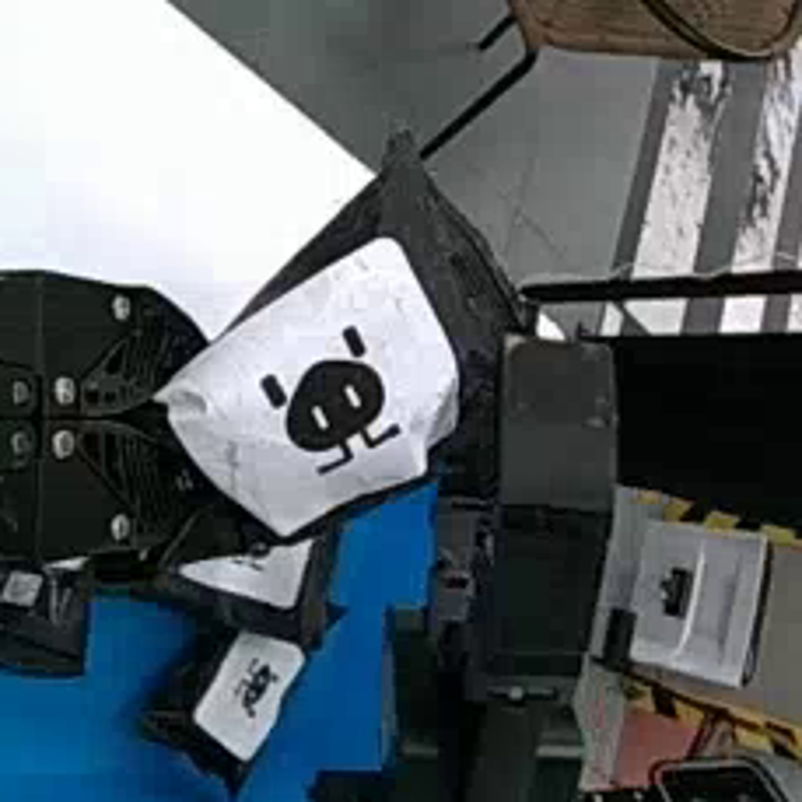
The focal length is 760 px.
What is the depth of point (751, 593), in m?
2.214
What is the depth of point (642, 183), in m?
2.412
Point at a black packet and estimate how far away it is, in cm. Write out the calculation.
Pixel: (211, 712)
Opposite edges: (189, 757), (255, 634)
Span in pixels = √((255 - 189)² + (757 - 634)²) = 140 px
True span ≈ 7.1 cm
Depth = focal length × true span / span in pixels = 760 × 7.1 / 140 = 38.5 cm
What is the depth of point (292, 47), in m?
1.380
